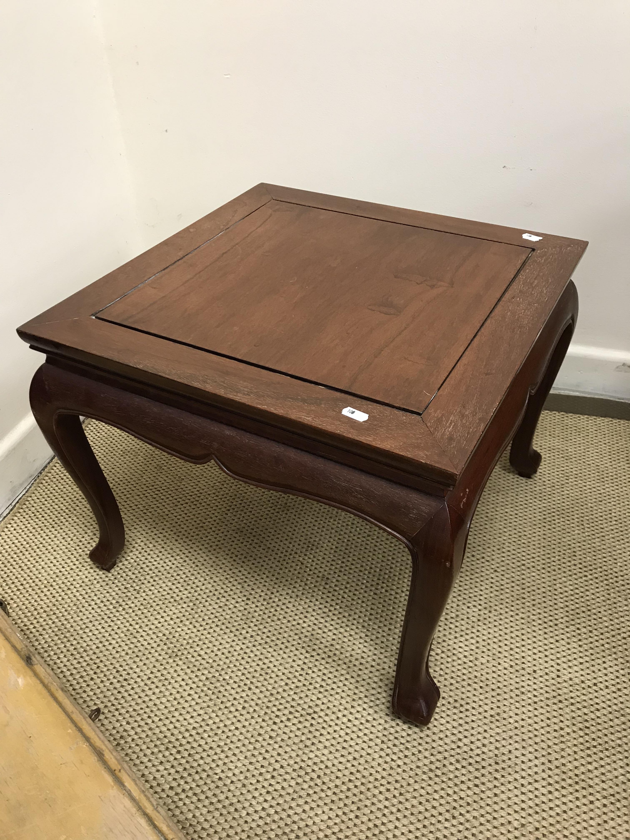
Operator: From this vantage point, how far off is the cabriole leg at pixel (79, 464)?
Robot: 132 cm
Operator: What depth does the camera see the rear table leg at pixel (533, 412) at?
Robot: 155 cm
